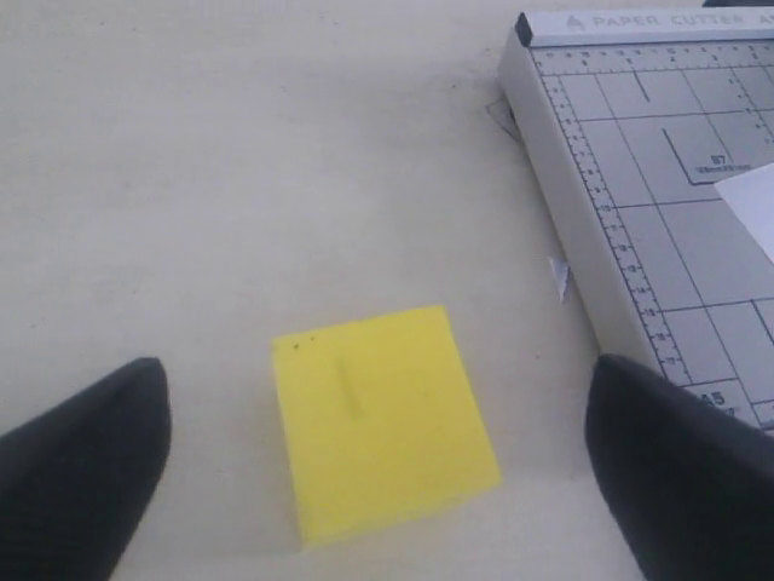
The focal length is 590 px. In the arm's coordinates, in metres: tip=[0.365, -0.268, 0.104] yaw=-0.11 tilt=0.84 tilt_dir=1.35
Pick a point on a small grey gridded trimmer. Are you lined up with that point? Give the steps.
Small grey gridded trimmer: at (641, 108)
Where the gripper would land if lowered straight down: (364, 468)
Error right in the image ≈ 0.140 m
Error up in the image ≈ 0.180 m
Image right, in the arm's axes = (cos(yaw), sin(yaw)) = (cos(-0.11), sin(-0.11)) = (0.994, -0.110)
Image up, in the arm's axes = (-sin(yaw), cos(yaw)) = (0.110, 0.994)
Move = error right × image right + error up × image up = 0.140 × (0.994, -0.110) + 0.180 × (0.110, 0.994) = (0.159, 0.164) m
New position = tip + move = (0.365, -0.268) + (0.159, 0.164) = (0.524, -0.104) m
Length of the move = √(0.159² + 0.164²) = 0.228 m
Lined up (within 0.02 m)? 0.228 ≥ 0.02, so no
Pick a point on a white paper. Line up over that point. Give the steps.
White paper: at (747, 193)
Where the gripper would land if lowered straight down: (364, 468)
Error right in the image ≈ 0.181 m
Error up in the image ≈ 0.132 m
Image right, in the arm's axes = (cos(yaw), sin(yaw)) = (cos(-0.11), sin(-0.11)) = (0.994, -0.110)
Image up, in the arm's axes = (-sin(yaw), cos(yaw)) = (0.110, 0.994)
Move = error right × image right + error up × image up = 0.181 × (0.994, -0.110) + 0.132 × (0.110, 0.994) = (0.194, 0.111) m
New position = tip + move = (0.365, -0.268) + (0.194, 0.111) = (0.559, -0.157) m
Length of the move = √(0.194² + 0.111²) = 0.224 m
Lined up before moving (within 0.02 m)? 0.224 ≥ 0.02, so no
